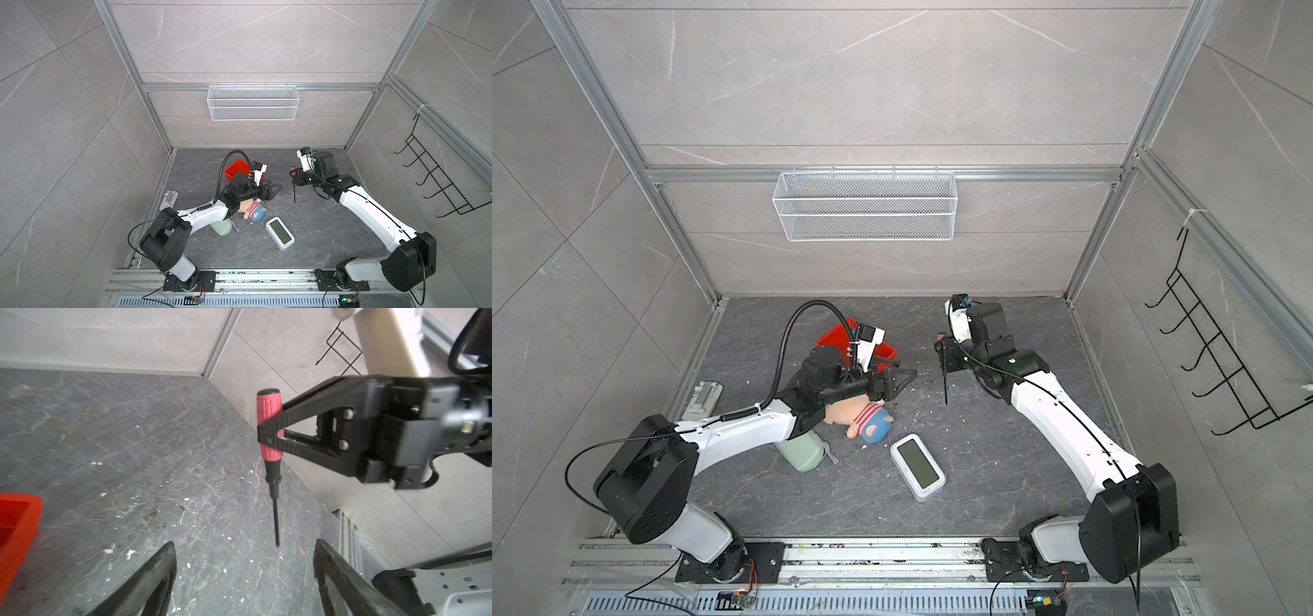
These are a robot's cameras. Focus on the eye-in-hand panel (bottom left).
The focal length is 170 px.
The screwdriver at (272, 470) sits 72 millimetres from the gripper's fingertips.
